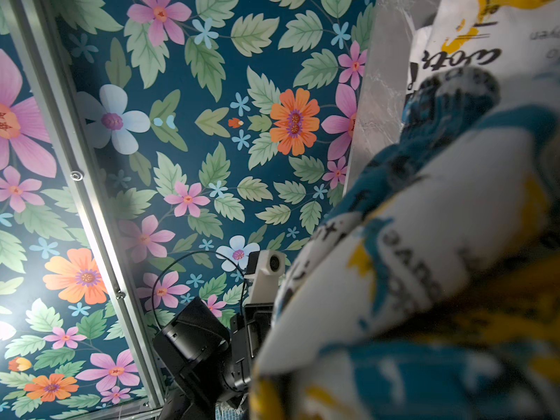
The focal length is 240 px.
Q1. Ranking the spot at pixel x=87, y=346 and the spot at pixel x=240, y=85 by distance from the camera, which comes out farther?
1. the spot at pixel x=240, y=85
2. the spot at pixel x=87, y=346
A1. 2

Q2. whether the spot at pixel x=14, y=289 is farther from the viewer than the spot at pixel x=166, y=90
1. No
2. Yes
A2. 2

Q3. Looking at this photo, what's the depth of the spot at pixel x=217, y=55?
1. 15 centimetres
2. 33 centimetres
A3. 2

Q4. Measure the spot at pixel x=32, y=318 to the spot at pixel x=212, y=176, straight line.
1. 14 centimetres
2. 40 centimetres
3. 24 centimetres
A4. 2

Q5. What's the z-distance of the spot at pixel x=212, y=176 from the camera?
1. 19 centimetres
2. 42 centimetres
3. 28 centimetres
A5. 2

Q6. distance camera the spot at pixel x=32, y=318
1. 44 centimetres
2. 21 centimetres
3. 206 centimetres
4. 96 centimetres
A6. 1

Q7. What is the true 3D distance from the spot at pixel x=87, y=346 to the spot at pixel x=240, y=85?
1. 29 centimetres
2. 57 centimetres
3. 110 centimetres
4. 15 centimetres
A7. 2

